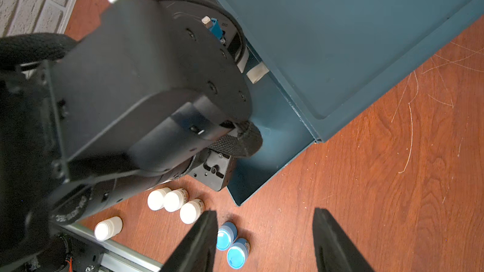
### Determine whether the blue can @ (226,231) is within 30 inches of the end-effector fingertips. Yes or no?
Yes.

